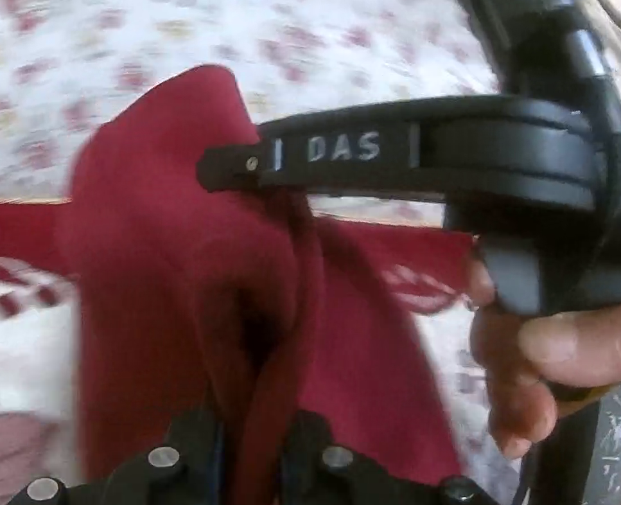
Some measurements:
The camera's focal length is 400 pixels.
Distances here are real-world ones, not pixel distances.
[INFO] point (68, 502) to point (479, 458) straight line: 0.32 m
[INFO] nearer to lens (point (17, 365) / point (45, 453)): point (45, 453)
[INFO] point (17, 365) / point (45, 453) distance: 0.06 m
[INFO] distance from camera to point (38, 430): 0.16 m
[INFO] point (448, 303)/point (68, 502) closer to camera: point (68, 502)
